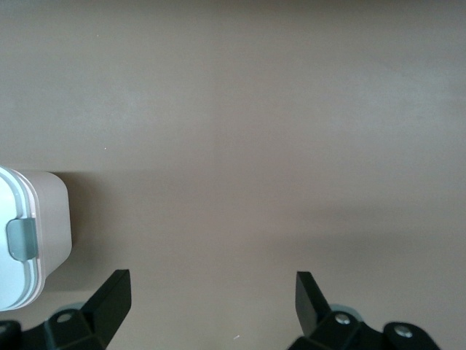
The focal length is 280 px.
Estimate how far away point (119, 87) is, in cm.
55.7
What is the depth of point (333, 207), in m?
0.589
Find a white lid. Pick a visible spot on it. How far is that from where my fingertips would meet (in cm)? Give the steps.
Where the fingertips would meet: at (216, 278), depth ≈ 16.4 cm
White lid: at (18, 240), depth ≈ 42.1 cm
Ahead = object depth - fingertip depth = 42.1 - 16.4 = 25.7 cm
Right of the fingertips ≈ -31.5 cm
Down from the fingertips ≈ 3.7 cm
Total distance = √(ahead² + right² + down²) = √(25.7² + (-31.5)² + 3.7²) = 40.8 cm
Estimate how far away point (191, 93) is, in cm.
56.1
